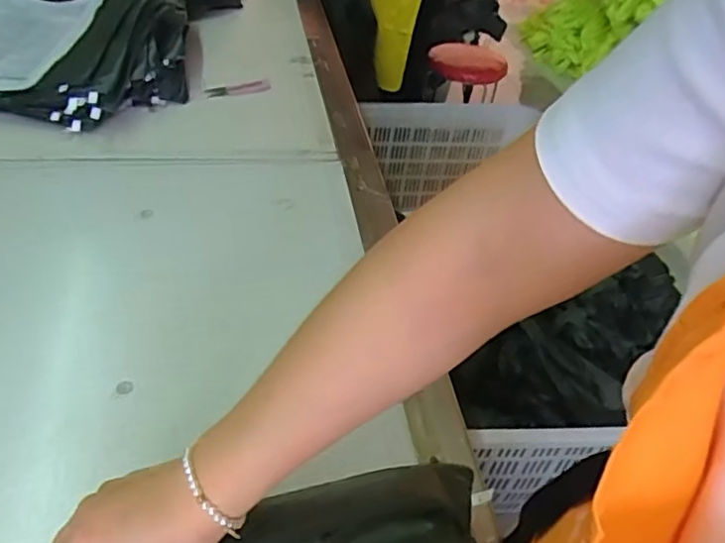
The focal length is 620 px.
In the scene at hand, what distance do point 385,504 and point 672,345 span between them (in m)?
0.21

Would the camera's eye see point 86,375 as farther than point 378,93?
No

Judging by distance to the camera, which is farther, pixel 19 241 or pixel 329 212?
pixel 329 212

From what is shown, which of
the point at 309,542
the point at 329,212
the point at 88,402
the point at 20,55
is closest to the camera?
the point at 309,542

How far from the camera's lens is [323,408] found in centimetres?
32.8

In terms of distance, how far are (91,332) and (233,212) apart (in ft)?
0.72

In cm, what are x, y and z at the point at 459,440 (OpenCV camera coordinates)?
(8.0, 14.1, 51.9)

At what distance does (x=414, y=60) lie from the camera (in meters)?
1.93

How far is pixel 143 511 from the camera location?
331 mm

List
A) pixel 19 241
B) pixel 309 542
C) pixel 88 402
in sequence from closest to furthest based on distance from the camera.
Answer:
pixel 309 542 < pixel 88 402 < pixel 19 241

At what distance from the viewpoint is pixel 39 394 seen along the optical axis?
49.3 cm

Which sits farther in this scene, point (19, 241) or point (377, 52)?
point (377, 52)

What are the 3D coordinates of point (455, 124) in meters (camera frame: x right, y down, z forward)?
(0.285, -0.455, 1.926)

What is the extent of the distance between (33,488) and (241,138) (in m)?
0.58

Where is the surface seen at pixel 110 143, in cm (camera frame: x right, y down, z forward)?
(-32.0, -16.3, 76.2)

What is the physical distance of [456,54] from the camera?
2046 mm

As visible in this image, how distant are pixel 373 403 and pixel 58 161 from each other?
587 mm

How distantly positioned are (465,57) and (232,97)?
4.402ft

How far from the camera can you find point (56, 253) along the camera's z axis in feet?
2.00

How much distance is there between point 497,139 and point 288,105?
4.067 feet

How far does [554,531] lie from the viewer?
1.302ft

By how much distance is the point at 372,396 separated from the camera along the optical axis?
33.3 centimetres

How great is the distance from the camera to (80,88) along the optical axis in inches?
29.68
